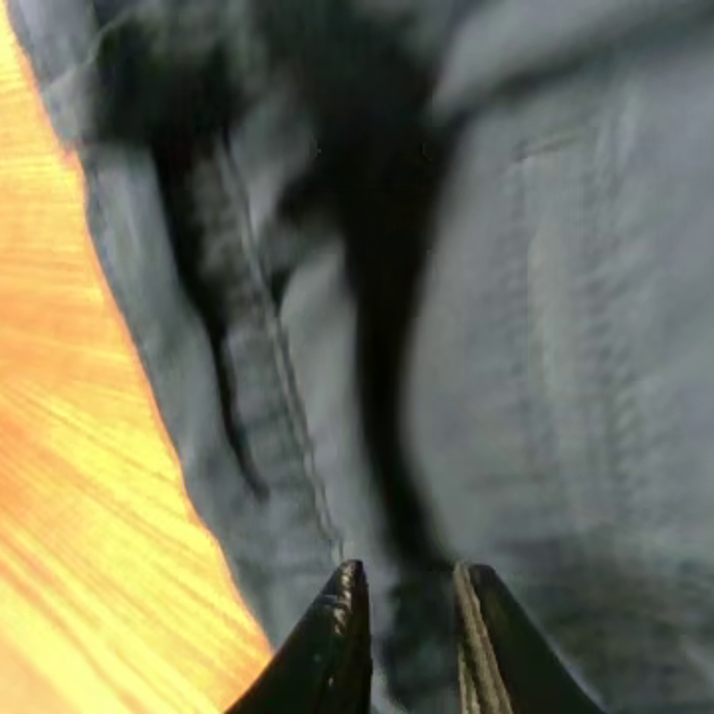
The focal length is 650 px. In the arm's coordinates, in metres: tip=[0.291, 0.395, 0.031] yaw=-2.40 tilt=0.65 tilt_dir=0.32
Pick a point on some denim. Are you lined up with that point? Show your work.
Denim: at (703, 409)
Where the gripper would land, going straight down: (547, 499)
Error right in the image ≈ 0.028 m
Error up in the image ≈ 0.023 m
Image right, in the arm's axes = (cos(yaw), sin(yaw)) = (cos(-2.40), sin(-2.40)) = (-0.737, -0.675)
Image up, in the arm's axes = (-sin(yaw), cos(yaw)) = (0.675, -0.737)
Move = error right × image right + error up × image up = 0.028 × (-0.737, -0.675) + 0.023 × (0.675, -0.737) = (-0.005, -0.036) m
Goal = tip + move = (0.291, 0.395) + (-0.005, -0.036) = (0.286, 0.359) m
Distance to move = √((-0.005)² + (-0.036)²) = 0.036 m
Lined up (within 0.02 m)? 0.036 ≥ 0.02, so no
